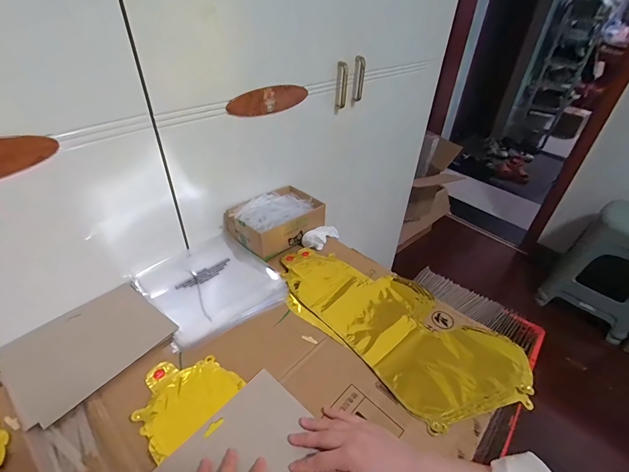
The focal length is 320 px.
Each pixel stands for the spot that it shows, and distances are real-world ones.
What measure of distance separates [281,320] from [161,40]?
1.862 feet

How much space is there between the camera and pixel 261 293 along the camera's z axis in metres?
0.638

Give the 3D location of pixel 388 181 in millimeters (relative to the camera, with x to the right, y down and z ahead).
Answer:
(310, -229, 1358)

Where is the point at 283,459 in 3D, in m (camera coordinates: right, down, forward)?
(-0.037, 0.272, 0.394)

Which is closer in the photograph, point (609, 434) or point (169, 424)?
point (169, 424)

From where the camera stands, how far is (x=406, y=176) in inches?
52.94

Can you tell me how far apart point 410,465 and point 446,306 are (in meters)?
0.304

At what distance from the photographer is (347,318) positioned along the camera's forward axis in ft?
1.834

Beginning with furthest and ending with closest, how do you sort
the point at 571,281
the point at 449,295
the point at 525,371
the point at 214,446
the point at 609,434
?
the point at 571,281
the point at 609,434
the point at 449,295
the point at 525,371
the point at 214,446

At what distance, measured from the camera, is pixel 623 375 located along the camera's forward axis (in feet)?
4.451

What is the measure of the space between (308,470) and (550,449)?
1.399 metres

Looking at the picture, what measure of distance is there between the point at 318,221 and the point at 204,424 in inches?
17.49

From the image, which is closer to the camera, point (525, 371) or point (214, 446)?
point (214, 446)

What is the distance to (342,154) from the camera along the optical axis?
1349 millimetres

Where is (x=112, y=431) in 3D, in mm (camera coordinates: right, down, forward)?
(-254, 246, 411)

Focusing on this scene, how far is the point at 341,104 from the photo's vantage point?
793 millimetres

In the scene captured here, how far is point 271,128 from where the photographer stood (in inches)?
56.28

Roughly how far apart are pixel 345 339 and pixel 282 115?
1.083 metres

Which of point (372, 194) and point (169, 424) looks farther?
point (372, 194)

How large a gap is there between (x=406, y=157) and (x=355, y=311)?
2.903 ft

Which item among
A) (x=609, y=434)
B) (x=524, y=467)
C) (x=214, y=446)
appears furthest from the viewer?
(x=609, y=434)

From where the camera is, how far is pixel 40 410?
428 millimetres

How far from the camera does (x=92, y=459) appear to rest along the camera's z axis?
388 millimetres
